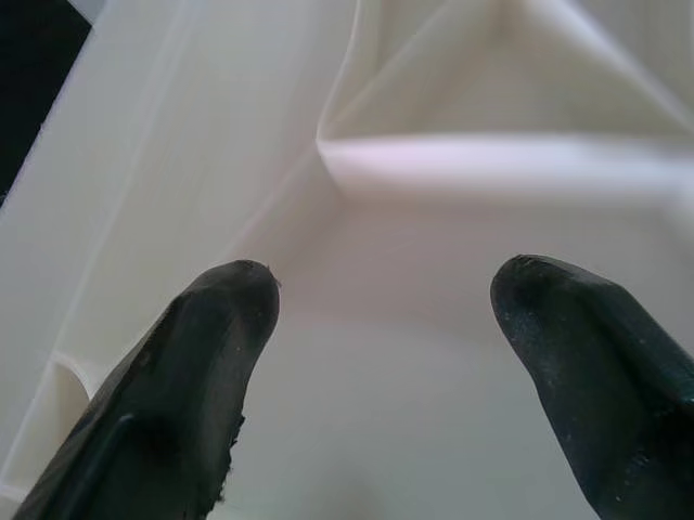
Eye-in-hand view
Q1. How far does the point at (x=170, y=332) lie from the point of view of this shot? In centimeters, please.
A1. 6.7 cm

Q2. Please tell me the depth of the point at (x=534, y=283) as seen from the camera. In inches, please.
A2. 3.5 in

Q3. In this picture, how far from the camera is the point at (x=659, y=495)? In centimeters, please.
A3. 5.7 cm

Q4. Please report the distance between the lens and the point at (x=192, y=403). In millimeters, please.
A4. 61 mm

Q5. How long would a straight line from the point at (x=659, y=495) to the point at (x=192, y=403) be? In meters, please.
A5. 0.064 m

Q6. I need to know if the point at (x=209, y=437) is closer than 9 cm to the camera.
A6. yes

